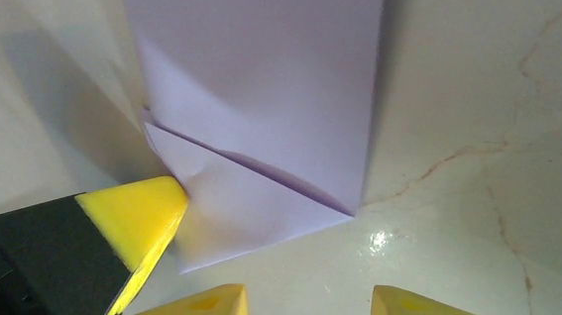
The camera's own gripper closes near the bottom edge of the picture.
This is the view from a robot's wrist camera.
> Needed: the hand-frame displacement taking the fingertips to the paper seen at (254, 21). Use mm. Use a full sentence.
My fingers reach the paper seen at (254, 21) once I move 16 millimeters left, 59 millimeters up and 46 millimeters forward.
